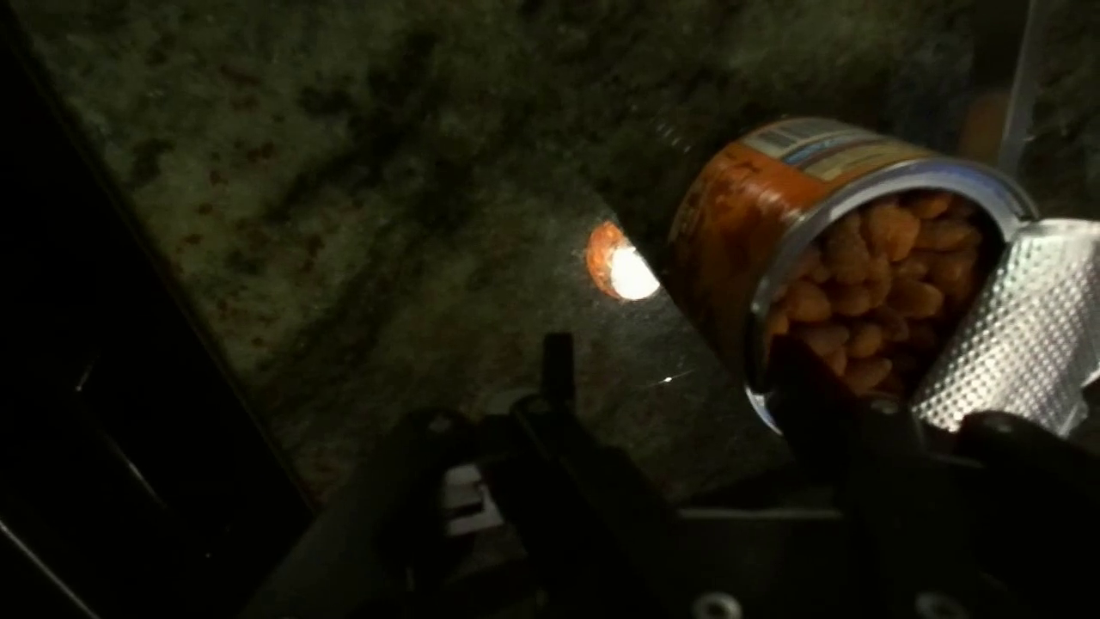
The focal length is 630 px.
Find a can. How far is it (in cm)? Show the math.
Location: (811, 166)
Endpoints: (697, 328), (924, 148)
Apparent size = √((924 - 697)² + (328 - 148)²) = 290 px
Actual size ≈ 7.3 cm
Depth = focal length · actual size / apparent size = 630 · 7.3 / 290 = 15.9 cm
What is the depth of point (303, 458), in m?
0.227
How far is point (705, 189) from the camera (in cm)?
19.3
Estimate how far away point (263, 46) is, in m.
0.168
